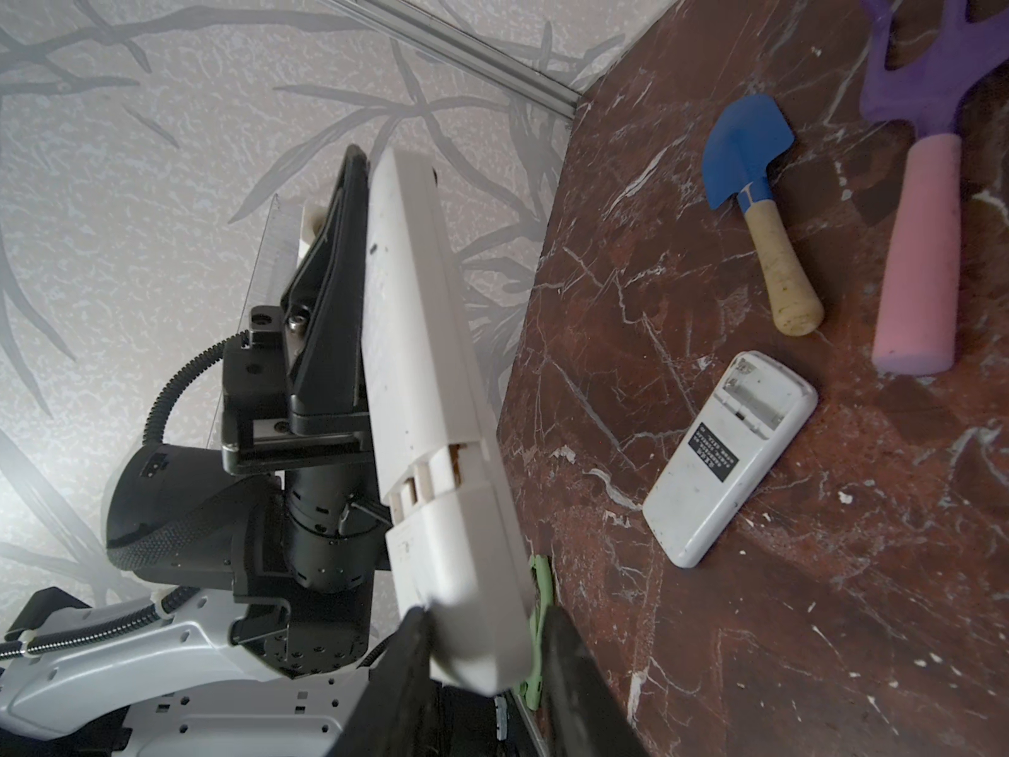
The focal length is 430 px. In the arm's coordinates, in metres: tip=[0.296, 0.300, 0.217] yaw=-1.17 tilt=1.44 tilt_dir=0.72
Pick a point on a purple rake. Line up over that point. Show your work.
Purple rake: at (915, 262)
Where the gripper would land: (475, 626)
Offset right in the image ≈ 0.075 m
Offset up in the image ≈ 0.136 m
Image right, in the arm's axes = (cos(yaw), sin(yaw)) = (cos(-1.17), sin(-1.17)) = (0.390, -0.921)
Image up, in the arm's axes = (-sin(yaw), cos(yaw)) = (0.921, 0.390)
Move = offset right × image right + offset up × image up = 0.075 × (0.390, -0.921) + 0.136 × (0.921, 0.390) = (0.155, -0.016) m
Target = tip + move = (0.296, 0.300) + (0.155, -0.016) = (0.451, 0.284) m
Length of the move = √(0.155² + (-0.016)²) = 0.156 m
Lined up before the move (within 0.02 m)? 0.156 ≥ 0.02, so no
